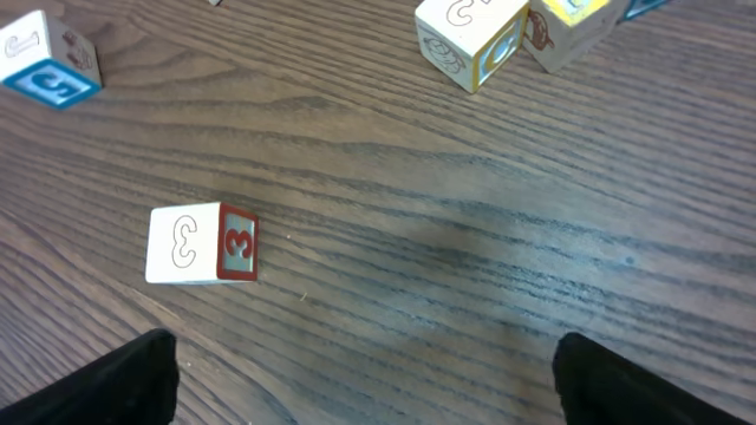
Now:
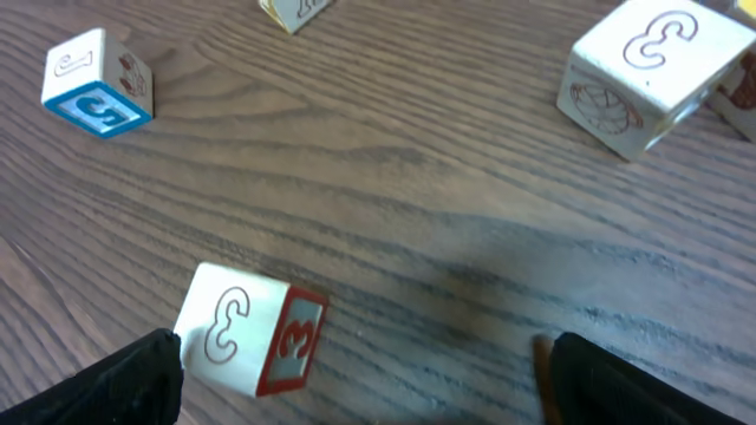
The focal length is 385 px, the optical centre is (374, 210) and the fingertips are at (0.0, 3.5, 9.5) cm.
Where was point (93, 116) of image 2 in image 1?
[48, 89]
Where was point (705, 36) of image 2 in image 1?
[497, 0]
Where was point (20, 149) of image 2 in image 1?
out of view
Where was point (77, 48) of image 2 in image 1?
[22, 30]
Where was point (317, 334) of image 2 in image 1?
[255, 240]
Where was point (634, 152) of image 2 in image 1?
[470, 86]
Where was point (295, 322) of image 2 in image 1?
[233, 230]
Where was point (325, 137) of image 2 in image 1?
[251, 93]
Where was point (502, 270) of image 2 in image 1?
[385, 180]
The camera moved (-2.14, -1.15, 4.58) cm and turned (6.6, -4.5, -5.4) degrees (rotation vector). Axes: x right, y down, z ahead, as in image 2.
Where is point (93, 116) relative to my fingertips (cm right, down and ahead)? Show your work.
Match in image 1: (48, 89)
Lens distortion: small
Without the rotation = (48, 89) rotated by (-6.6, 4.5, 5.4) degrees = (115, 116)
Parallax in x = 115 − 93 = 22 px
Pixels from centre = 115 − 374 = -259 px
Depth = (focal length × move right − pixels from centre × move ahead) / parallax = (385 × (-2.14) − (-259) × 4.58) / 22 = (-823.9 − (-1186.22)) / 22 = 362.32 / 22 = 16.5 cm
Right of the camera ≈ -12.2 cm
Down from the camera ≈ -4.1 cm
Offset = (right, down, depth) − fingertips = (-12.2, -4.1, 16.5) − (0.0, 3.5, 9.5) = (-12.2, -7.6, 7.0) cm
Would the fingertips close on that exact spot? no
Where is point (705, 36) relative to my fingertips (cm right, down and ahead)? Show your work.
Match in image 1: (497, 0)
Lens distortion: small
Without the rotation = (497, 0) rotated by (-6.6, 4.5, 5.4) degrees = (541, 62)
Parallax in x = 541 − 705 = -164 px
Pixels from centre = 541 − 374 = 167 px
Depth = (focal length × move right − pixels from centre × move ahead) / parallax = (385 × (-2.14) − 167 × 4.58) / (-164) = (-823.9 − 764.86) / (-164) = -1588.76 / (-164) = 9.7 cm
Right of the camera = (x − centre x) × depth / focal length = (705 − 374) × 9.7 / 385 = 8.3 cm
Down from the camera = (y − centre y) × depth / focal length = (36 − 210) × 9.7 / 385 = -4.4 cm
Offset = (right, down, depth) − fingertips = (8.3, -4.4, 9.7) − (0.0, 3.5, 9.5) = (8.3, -7.9, 0.2) cm
Would the fingertips close on that exact spot? no
